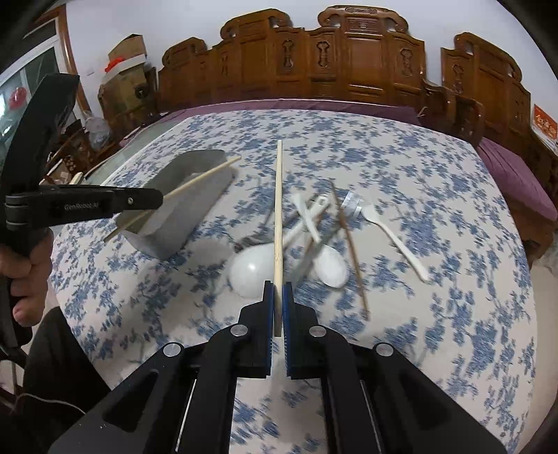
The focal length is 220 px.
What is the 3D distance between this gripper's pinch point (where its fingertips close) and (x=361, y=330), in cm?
11.2

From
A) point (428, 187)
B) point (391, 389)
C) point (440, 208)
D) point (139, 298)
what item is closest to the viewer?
point (391, 389)

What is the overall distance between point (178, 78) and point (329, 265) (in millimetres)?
1987

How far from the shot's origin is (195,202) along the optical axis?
29.7 cm

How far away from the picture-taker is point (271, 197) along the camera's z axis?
328mm

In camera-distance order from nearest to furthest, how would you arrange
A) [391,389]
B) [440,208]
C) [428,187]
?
1. [391,389]
2. [440,208]
3. [428,187]

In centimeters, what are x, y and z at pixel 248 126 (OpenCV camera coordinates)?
(-8.6, -31.6, 56.0)

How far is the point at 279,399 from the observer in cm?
15.2

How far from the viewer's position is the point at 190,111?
4.377 feet

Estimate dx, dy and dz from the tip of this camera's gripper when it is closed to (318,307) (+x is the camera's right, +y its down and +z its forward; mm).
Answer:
(41, 36, 78)

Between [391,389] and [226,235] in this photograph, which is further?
[226,235]

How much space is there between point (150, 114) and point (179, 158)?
69.93 inches

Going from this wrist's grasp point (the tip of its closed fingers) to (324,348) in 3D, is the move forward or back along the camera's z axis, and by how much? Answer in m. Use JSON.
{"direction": "back", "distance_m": 0.059}

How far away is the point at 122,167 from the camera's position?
22.06 inches

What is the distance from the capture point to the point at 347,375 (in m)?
0.055

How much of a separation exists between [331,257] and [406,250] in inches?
3.76

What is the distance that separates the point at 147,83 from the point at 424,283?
2.210 metres

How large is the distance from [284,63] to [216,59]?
55.2cm

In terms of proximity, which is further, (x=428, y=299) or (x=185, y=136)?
(x=185, y=136)

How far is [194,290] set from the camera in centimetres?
23.9

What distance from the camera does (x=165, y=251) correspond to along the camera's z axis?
0.267 m

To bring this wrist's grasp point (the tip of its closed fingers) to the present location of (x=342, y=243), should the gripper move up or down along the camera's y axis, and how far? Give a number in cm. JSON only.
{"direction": "up", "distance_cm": 2.7}

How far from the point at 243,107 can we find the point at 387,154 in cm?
103.5

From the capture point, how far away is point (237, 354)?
0.070 m

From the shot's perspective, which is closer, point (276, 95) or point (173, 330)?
point (173, 330)

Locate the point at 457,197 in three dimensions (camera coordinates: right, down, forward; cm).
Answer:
(31.7, -6.7, 27.7)

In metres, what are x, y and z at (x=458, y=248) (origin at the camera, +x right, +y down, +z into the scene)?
(0.248, 0.018, 0.218)
